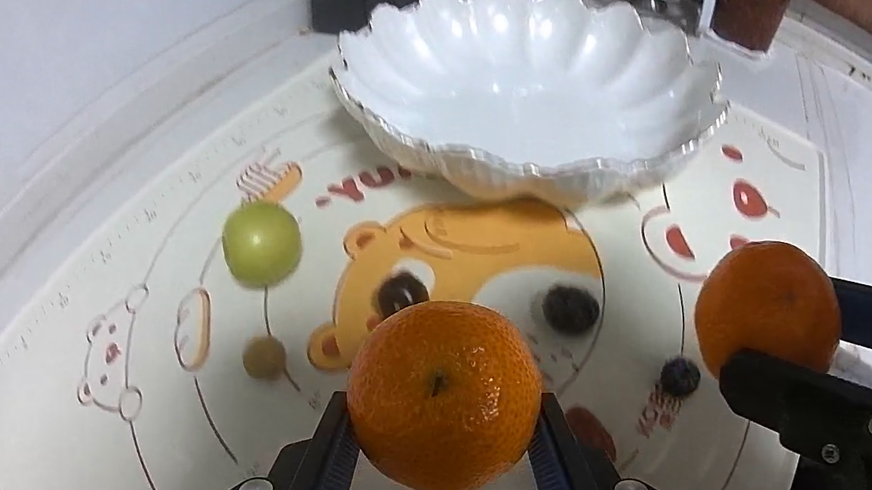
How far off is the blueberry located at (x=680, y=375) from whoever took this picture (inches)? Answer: 8.1 inches
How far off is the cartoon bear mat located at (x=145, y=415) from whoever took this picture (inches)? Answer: 8.5 inches
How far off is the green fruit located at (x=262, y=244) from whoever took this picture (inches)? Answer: 9.3 inches
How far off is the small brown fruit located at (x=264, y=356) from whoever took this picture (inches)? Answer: 8.7 inches
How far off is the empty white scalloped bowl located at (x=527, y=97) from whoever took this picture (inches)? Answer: 14.2 inches
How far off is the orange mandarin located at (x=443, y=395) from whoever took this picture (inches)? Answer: 3.7 inches
